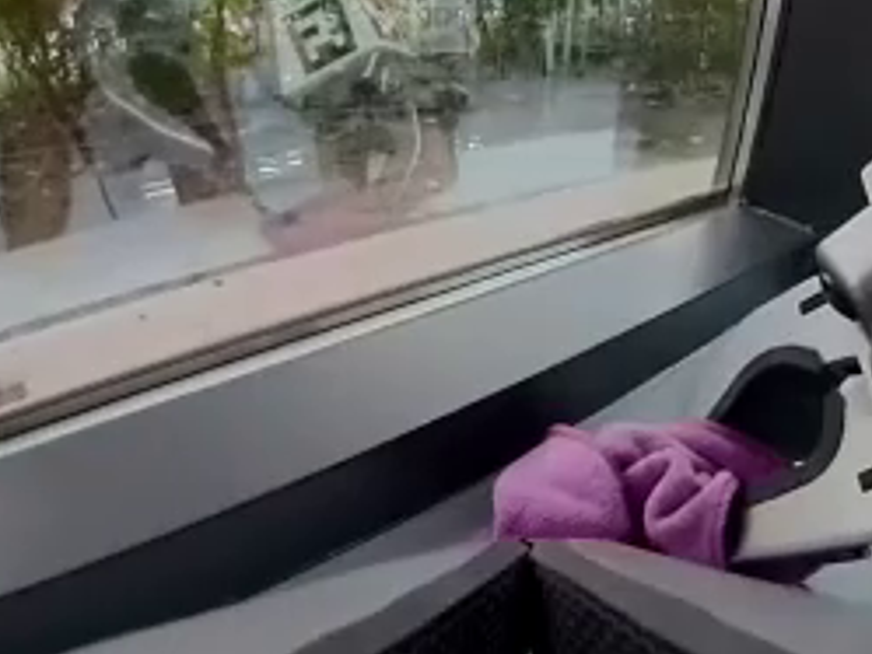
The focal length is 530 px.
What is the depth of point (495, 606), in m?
0.090
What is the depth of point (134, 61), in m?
0.163
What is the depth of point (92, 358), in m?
0.189
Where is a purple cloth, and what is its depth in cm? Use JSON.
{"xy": [667, 487], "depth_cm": 16.8}
